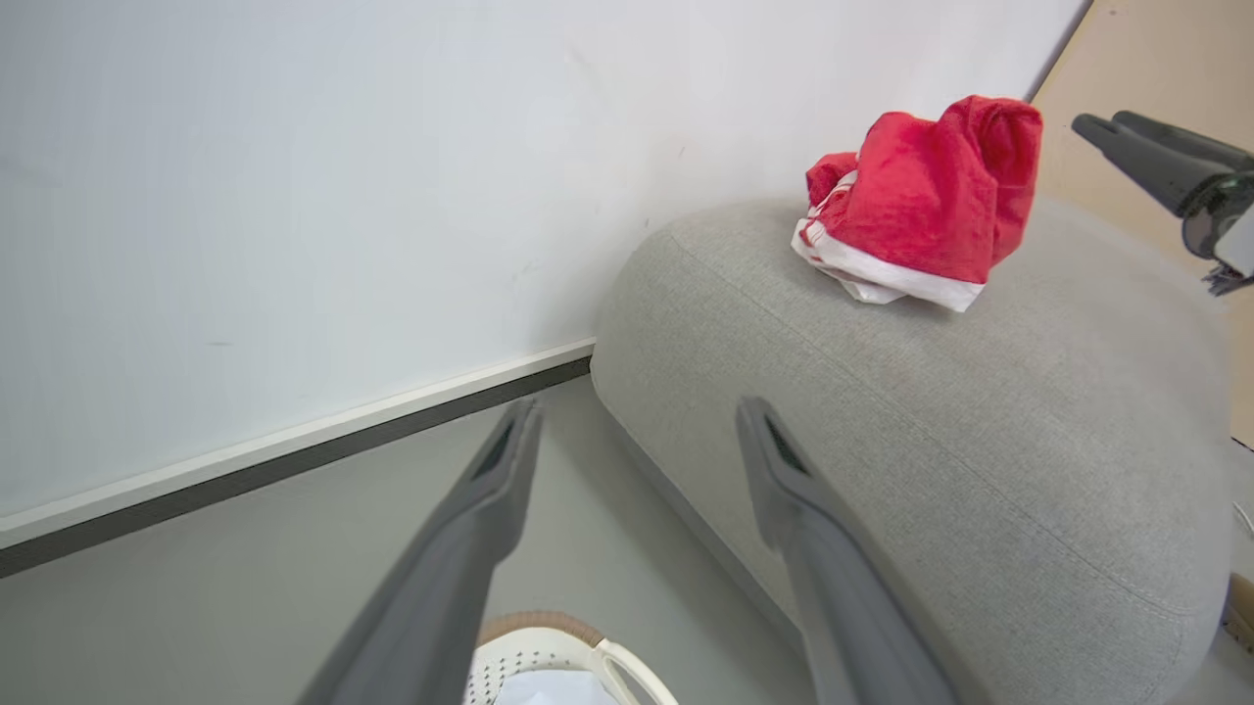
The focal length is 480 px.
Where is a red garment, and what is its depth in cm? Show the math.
Location: (934, 204)
Opposite edges: (815, 164), (1029, 210)
Span in the image = √((1029 − 815)² + (210 − 164)²) = 219 px
Physical span ≈ 17.5 cm
Distance from the camera = focal length × physical span / span in the image = 480 × 17.5 / 219 = 38.4 cm
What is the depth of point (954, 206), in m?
0.36
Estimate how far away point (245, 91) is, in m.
0.32
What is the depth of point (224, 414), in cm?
46.1
